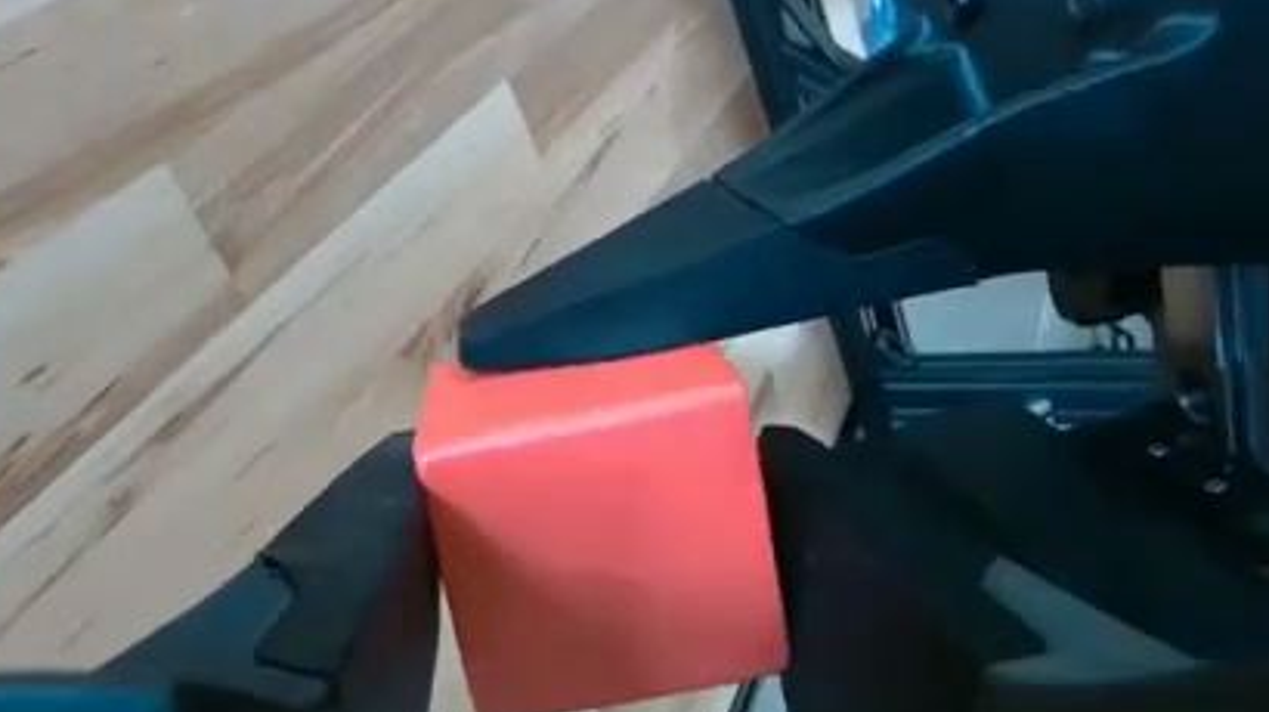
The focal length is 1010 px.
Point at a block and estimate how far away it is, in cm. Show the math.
Location: (586, 459)
Endpoints: (572, 368), (626, 701)
Size in pixels = sqrt((626 - 572)^2 + (701 - 368)^2) = 337 px
True size ≈ 3.1 cm
Distance from the camera = focal length * true size / size in pixels = 1010 * 3.1 / 337 = 9.3 cm
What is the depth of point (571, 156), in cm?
39.1
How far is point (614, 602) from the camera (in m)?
0.090
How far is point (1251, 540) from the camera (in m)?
0.115
